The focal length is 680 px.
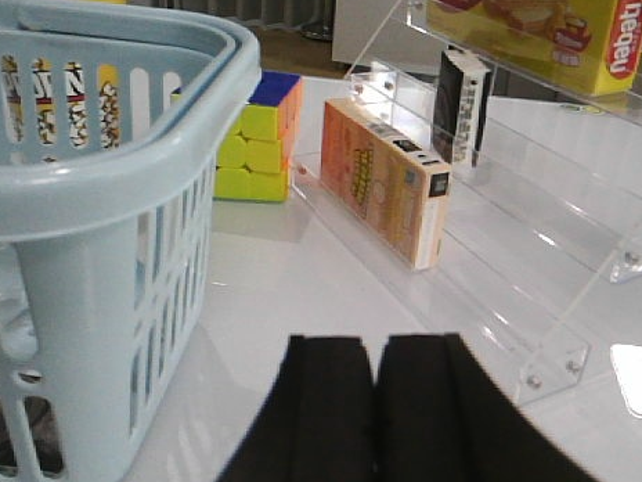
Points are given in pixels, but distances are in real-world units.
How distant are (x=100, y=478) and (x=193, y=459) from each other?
2.04 inches

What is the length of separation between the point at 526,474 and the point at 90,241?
0.185 meters

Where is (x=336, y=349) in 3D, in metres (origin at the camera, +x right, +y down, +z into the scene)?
(0.003, 0.017, 0.106)

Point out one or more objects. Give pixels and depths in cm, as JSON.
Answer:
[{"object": "cube", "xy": [256, 135], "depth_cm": 55.5}, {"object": "orange box", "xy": [381, 175], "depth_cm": 51.5}]

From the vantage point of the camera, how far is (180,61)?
388 mm

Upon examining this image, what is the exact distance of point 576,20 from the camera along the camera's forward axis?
1.416ft

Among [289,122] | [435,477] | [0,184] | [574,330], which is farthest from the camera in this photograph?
[289,122]

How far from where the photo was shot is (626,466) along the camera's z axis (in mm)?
364

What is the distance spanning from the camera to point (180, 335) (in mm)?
386

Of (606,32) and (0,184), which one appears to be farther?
(606,32)

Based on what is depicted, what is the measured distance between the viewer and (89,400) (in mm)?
285

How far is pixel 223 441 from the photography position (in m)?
0.366

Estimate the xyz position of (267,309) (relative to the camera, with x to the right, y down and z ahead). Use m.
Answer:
(-0.036, 0.046, 0.464)

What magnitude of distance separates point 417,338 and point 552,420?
316 millimetres

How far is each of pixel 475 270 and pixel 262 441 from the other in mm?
450

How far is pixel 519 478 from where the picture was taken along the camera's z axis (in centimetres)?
7.5

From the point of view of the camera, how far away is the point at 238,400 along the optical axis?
39.1 cm

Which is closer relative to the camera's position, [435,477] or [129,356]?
[435,477]
